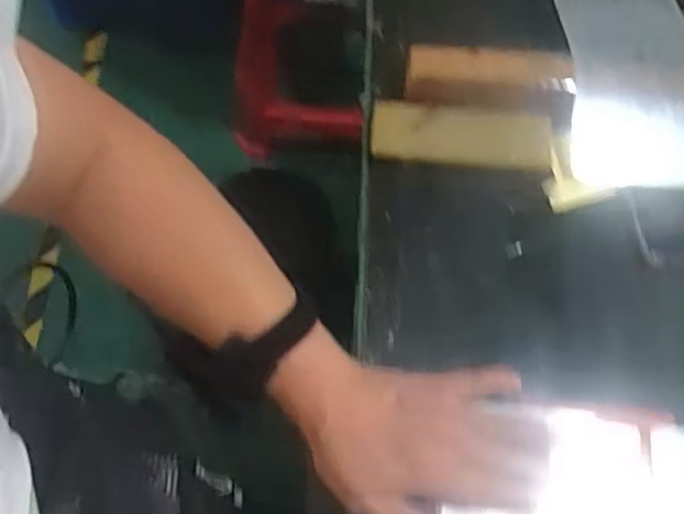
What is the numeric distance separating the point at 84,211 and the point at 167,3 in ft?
3.585

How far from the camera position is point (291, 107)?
1.477 metres

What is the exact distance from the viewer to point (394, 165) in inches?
23.48

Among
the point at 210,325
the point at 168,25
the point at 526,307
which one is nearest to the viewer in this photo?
the point at 210,325

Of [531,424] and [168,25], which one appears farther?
[168,25]

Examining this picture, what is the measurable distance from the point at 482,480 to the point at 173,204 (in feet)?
0.811

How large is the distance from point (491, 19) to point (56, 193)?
500 mm

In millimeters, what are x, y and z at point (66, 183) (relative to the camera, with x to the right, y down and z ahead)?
(-146, -39, 394)

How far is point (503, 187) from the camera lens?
58.4cm

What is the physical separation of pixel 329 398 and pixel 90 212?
0.174 meters

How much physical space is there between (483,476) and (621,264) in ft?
0.698

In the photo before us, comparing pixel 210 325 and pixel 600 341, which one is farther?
pixel 600 341

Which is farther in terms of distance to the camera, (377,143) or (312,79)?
(312,79)

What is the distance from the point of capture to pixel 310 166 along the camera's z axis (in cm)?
153.0

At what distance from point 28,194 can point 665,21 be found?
54.5 cm

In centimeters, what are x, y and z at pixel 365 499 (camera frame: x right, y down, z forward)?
(1.4, 14.6, 44.8)

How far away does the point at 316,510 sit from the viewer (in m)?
0.551

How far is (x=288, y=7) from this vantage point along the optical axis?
1.281 metres

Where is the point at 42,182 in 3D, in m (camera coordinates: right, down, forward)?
(-0.160, -0.040, 0.395)

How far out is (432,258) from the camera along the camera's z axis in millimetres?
572

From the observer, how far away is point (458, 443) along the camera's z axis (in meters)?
0.457

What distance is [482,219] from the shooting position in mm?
577

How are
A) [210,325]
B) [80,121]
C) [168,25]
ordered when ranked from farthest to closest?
[168,25], [210,325], [80,121]
